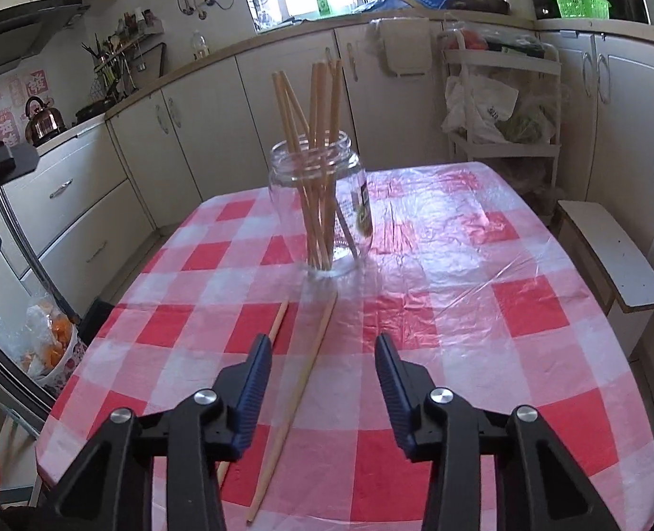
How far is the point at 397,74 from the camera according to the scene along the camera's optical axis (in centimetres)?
81.5

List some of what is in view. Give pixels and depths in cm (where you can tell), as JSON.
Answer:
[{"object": "wire rack", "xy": [497, 94]}, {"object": "clear glass jar", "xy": [322, 217]}, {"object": "red-and-white checked tablecloth", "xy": [464, 332], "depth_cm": 19.2}, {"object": "white stool", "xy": [616, 256]}]

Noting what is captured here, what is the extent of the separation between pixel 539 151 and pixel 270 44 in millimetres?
967

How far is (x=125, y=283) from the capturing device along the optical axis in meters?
1.168

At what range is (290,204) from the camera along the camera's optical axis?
22.7 cm

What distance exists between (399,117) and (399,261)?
2.787 feet

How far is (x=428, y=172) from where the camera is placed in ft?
1.326

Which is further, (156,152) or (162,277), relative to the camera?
(156,152)

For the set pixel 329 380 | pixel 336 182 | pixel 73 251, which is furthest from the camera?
pixel 73 251

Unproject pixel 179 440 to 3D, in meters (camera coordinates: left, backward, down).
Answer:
(0.036, -0.056, 0.043)

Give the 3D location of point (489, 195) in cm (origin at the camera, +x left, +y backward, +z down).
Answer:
(-20.7, -32.5, -9.0)

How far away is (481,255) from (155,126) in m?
1.347

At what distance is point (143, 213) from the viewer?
1320 mm

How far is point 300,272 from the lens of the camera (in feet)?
0.944

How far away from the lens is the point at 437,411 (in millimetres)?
70

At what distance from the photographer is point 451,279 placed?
23.5 cm

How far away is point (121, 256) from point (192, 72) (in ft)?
2.975

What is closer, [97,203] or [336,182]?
[336,182]
